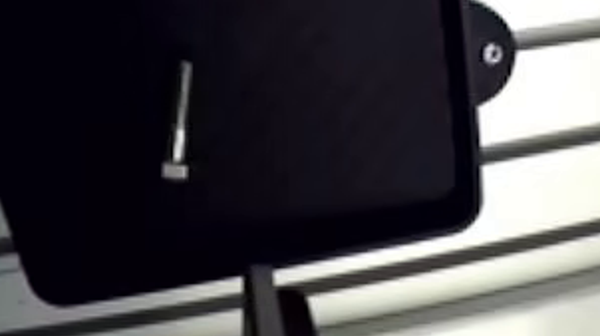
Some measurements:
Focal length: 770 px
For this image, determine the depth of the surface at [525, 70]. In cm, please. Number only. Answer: 32.4
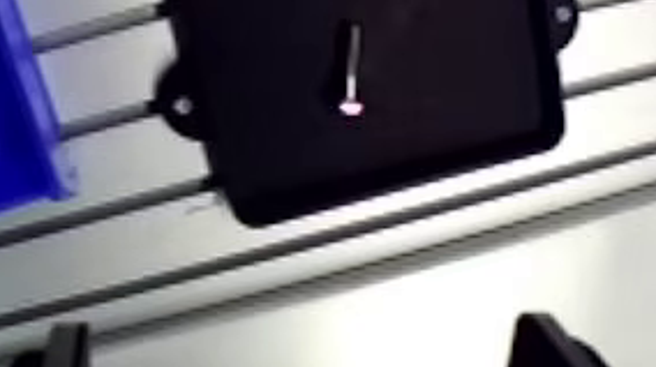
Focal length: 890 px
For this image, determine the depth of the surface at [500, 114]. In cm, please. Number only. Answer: 50.8
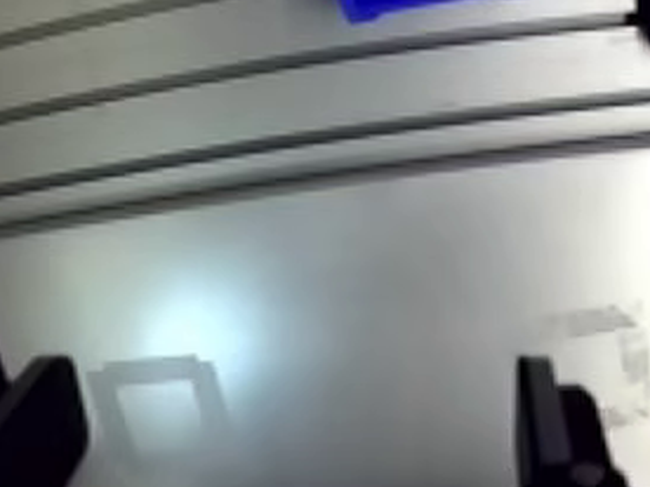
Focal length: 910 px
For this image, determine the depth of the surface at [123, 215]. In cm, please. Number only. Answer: 58.6
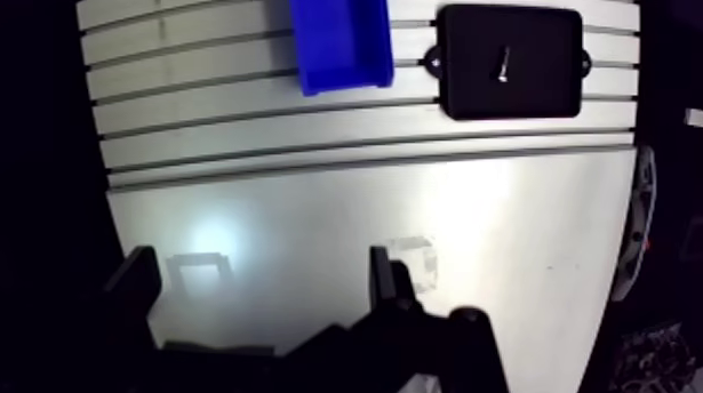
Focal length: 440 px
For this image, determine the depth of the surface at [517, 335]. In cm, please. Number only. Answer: 69.4
